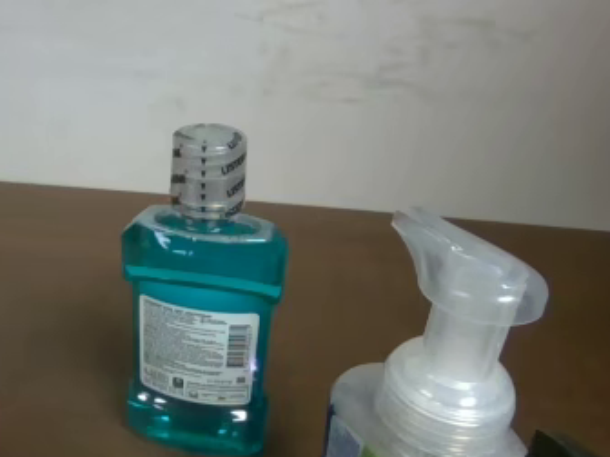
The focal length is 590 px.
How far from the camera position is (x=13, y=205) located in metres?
0.554

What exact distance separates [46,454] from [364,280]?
0.979 ft

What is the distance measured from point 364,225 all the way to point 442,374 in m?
0.420

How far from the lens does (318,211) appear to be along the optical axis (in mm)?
629

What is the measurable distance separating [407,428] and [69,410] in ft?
0.709

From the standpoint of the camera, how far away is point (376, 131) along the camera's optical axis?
1.998 feet

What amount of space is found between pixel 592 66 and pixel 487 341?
0.489 m

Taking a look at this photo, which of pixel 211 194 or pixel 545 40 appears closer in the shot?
pixel 211 194

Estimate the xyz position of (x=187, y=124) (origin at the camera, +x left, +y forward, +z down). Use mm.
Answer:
(119, 591, -106)

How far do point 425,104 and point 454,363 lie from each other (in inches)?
17.48

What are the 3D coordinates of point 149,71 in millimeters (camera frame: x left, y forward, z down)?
(151, 565, -153)

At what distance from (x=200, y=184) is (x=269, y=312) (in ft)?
0.236

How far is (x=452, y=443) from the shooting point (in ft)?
0.631

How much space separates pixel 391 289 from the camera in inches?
19.82

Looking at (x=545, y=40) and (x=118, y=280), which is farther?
(x=545, y=40)

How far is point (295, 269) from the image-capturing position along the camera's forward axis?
514 millimetres

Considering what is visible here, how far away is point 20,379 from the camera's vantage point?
1.111 ft

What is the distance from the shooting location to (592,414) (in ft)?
1.302

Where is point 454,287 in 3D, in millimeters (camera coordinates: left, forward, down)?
(-43, 182, 18)

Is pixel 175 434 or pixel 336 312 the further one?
pixel 336 312

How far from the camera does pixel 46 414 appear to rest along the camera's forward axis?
1.043 ft

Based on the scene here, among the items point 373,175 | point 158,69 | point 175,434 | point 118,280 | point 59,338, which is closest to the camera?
point 175,434

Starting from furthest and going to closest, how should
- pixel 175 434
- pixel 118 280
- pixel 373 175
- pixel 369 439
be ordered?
1. pixel 373 175
2. pixel 118 280
3. pixel 175 434
4. pixel 369 439
